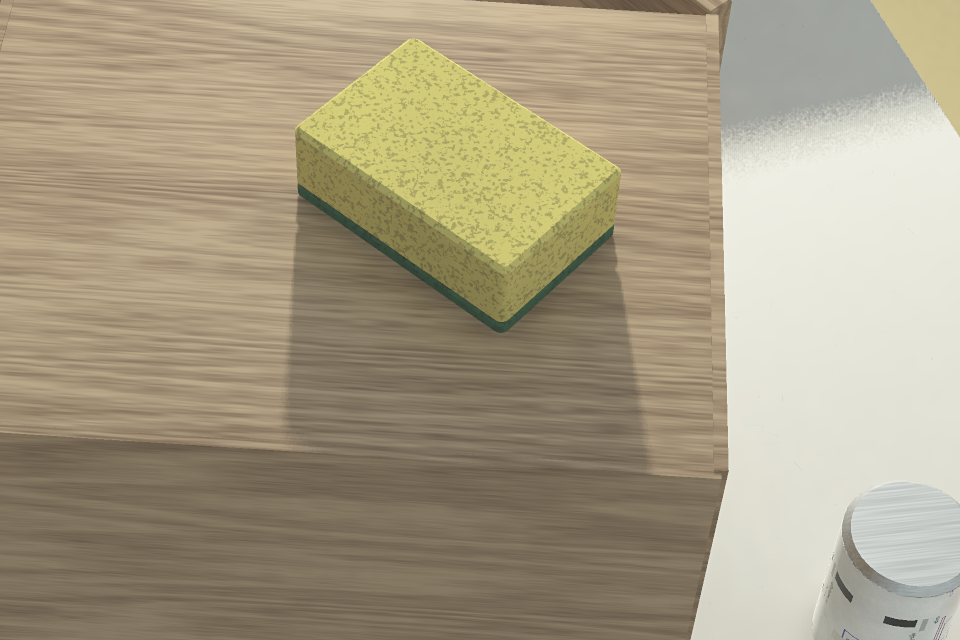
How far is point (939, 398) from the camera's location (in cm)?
133.1

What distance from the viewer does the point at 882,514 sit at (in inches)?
45.03

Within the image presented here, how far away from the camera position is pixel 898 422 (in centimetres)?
131.8

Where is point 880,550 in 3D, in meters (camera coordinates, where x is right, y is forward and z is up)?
(0.213, 1.129, -0.123)

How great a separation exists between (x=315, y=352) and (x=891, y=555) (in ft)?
1.416

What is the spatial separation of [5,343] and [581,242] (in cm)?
22.8

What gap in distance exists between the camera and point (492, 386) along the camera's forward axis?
814 mm

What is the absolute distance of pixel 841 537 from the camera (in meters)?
1.141

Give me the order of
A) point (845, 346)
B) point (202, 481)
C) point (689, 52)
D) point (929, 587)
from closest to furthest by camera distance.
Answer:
point (202, 481) → point (689, 52) → point (929, 587) → point (845, 346)

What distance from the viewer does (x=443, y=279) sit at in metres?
0.832

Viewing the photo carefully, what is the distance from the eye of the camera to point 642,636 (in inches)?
34.85

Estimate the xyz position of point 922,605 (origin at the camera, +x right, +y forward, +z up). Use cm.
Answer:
(23.4, 112.4, -15.1)

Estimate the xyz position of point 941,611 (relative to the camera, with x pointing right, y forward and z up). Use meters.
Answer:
(0.247, 1.136, -0.156)

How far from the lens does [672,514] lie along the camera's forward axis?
81.2 cm

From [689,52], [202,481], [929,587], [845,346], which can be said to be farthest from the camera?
[845,346]

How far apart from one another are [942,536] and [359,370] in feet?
1.459

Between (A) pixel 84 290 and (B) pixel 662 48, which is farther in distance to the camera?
(B) pixel 662 48

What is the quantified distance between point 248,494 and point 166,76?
7.90 inches

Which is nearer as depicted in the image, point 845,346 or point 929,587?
point 929,587

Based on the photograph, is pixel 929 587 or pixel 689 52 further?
pixel 929 587

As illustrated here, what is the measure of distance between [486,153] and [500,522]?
14.5cm

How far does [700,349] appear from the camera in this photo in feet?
2.720

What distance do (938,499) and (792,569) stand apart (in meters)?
0.128
